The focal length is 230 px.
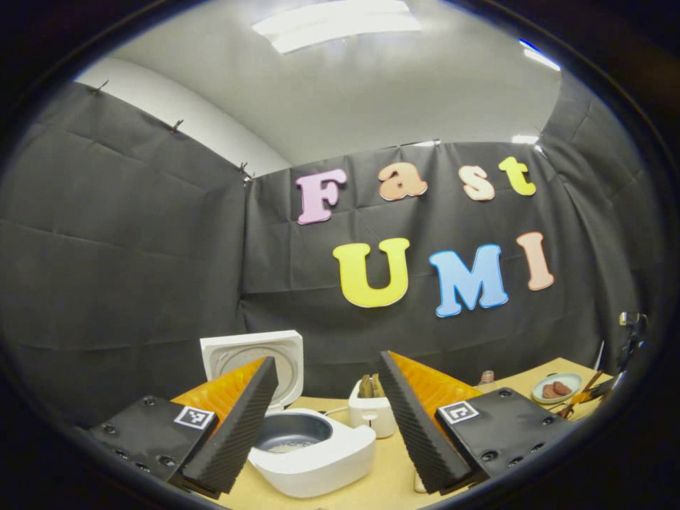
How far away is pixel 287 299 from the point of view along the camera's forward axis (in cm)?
109.3

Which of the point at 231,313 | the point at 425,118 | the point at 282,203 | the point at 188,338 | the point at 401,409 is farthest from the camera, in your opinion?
the point at 425,118

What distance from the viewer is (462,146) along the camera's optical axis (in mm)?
1115

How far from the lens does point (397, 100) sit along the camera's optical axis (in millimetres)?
1989

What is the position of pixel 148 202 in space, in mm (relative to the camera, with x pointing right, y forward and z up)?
(-821, 689, 265)

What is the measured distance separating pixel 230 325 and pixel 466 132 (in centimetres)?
349.0

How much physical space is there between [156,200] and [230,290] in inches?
26.49

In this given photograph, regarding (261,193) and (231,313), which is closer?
(231,313)

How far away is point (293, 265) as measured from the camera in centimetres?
115.2

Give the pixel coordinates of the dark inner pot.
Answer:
[292, 431]

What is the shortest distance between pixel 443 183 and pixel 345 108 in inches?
77.67

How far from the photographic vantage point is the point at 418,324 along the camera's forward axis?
905 mm

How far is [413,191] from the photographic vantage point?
1.09 meters

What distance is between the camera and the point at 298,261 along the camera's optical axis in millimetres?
1154

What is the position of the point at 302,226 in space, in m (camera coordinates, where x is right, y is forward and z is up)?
(-0.208, 1.225, 0.180)

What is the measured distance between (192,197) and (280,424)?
1.20 metres

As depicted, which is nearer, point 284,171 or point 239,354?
point 239,354

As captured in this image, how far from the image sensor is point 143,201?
66.1 centimetres

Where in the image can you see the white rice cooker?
(324, 460)
